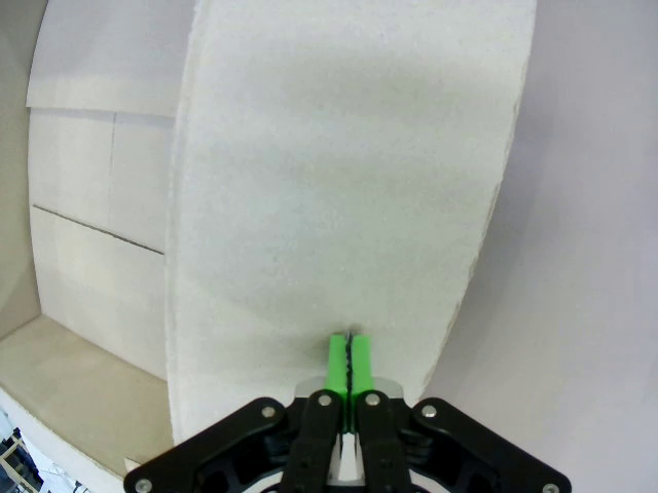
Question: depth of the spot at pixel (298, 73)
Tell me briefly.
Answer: It's 0.101 m away.

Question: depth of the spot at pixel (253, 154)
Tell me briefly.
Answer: It's 0.110 m away.

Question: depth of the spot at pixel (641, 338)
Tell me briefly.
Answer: It's 0.195 m away.

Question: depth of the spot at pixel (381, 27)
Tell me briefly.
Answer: It's 0.095 m away.

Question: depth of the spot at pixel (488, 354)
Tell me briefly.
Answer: It's 0.224 m away.

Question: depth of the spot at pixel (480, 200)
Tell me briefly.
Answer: It's 0.109 m away.

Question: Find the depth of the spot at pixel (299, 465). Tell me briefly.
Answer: Close to 0.073 m.

